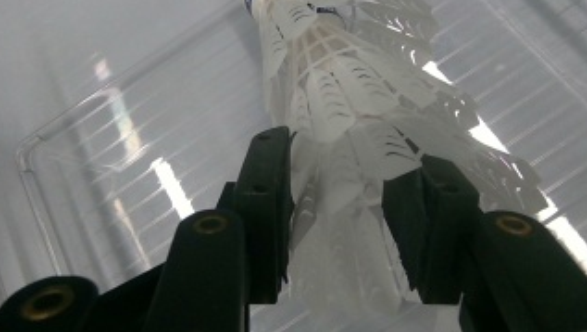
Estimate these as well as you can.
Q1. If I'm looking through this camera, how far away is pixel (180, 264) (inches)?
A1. 2.5 inches

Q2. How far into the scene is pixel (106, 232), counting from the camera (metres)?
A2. 0.176 metres

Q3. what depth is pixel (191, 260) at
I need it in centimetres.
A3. 6.3 centimetres

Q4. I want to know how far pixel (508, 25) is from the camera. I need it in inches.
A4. 6.3 inches

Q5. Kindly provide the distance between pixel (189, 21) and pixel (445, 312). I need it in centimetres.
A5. 16.7 centimetres

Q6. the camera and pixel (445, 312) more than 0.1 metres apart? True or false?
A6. true

